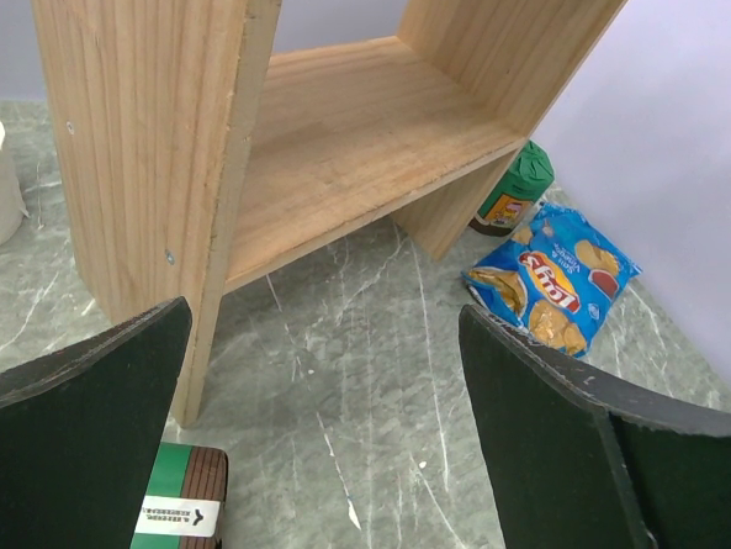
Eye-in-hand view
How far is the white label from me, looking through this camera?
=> 28.8 centimetres.
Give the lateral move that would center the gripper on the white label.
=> Left: 9.1 centimetres.
